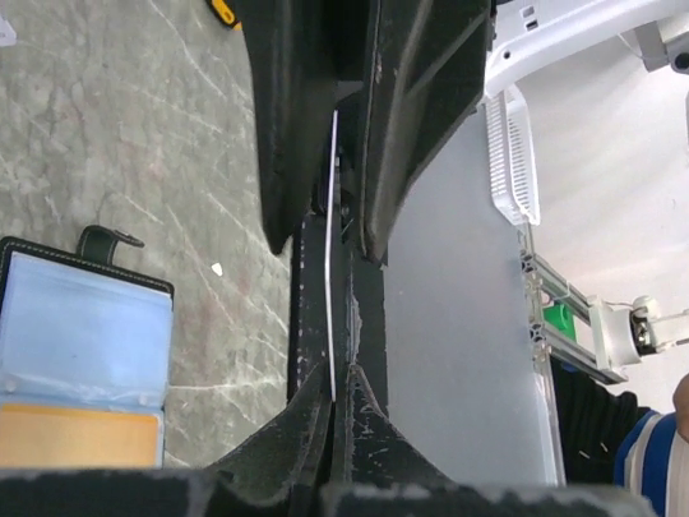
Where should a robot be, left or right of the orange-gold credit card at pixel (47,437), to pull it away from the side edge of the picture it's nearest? right
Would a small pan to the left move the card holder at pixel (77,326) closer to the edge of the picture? no
